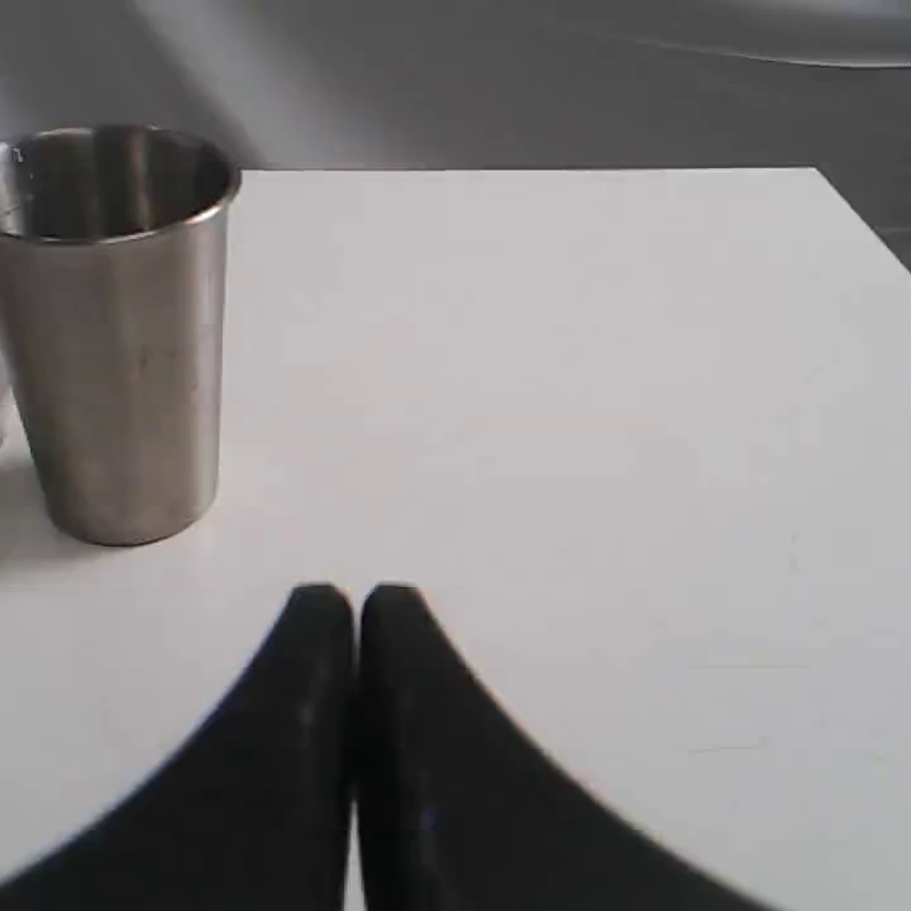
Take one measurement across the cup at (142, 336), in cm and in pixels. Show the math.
Real size ≈ 13.5 cm
Opposite edges: (70, 128), (203, 512)
Size in pixels = √((203 − 70)² + (512 − 128)²) = 406 px
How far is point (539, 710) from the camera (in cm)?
32.8
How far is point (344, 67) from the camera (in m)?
0.89
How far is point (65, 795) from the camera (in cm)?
29.8
